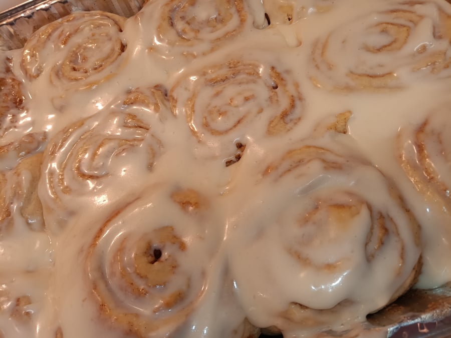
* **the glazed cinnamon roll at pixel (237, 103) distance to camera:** 35.2 centimetres.
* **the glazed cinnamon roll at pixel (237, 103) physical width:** 7.3 centimetres.
